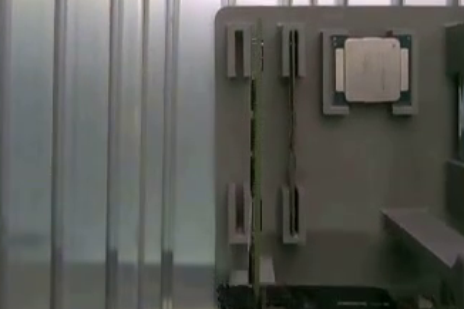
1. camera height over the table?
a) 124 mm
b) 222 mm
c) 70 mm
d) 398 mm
d)
